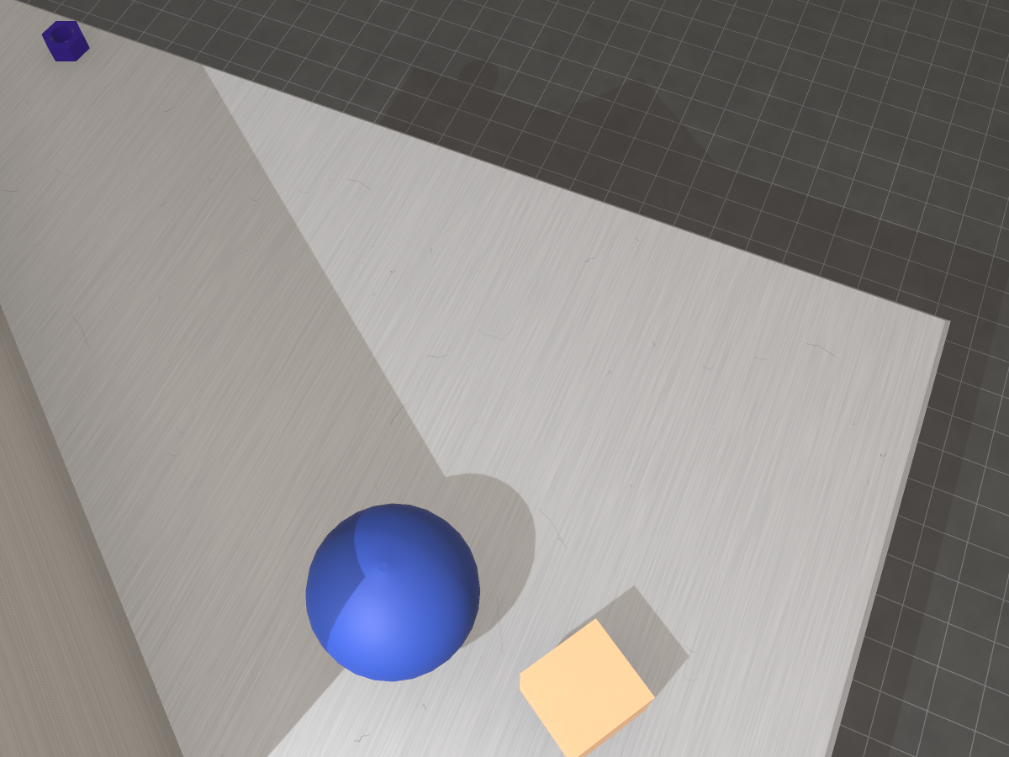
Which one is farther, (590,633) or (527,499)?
(527,499)

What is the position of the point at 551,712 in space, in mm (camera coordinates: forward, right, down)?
(229, 11, 78)

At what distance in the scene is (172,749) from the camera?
0.241m

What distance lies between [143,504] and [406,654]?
9.8cm

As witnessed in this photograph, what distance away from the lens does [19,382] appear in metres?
0.280

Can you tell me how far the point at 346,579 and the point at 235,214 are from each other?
148mm

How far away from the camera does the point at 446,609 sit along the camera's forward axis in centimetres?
22.8

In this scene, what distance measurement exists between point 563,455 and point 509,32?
57.24 inches

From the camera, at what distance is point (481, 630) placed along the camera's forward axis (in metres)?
0.260

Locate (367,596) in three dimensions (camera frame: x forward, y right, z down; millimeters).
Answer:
(223, -31, 49)

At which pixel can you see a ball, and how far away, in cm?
(393, 592), 22.3 cm

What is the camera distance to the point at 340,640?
226mm

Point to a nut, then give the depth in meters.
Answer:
(62, 35), 0.355 meters

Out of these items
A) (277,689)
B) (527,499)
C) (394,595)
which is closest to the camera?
(394,595)

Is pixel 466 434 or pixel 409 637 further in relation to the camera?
pixel 466 434

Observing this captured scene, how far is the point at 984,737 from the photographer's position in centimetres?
111.6

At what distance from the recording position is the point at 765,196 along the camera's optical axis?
1458 mm

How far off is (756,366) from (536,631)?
0.103m

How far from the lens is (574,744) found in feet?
0.742
